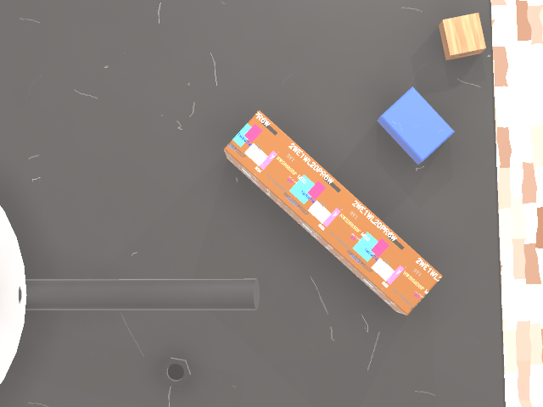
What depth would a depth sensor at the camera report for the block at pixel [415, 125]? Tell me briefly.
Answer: Roughly 43.2 inches.
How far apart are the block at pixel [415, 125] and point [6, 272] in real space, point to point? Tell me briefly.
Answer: Roughly 12.5 inches.
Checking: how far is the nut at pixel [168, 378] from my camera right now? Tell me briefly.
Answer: 43.9 inches, roughly.
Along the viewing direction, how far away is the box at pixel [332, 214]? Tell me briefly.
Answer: Roughly 40.8 inches from the viewpoint.
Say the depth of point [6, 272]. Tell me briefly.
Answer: It's roughly 43.6 inches from the lens.
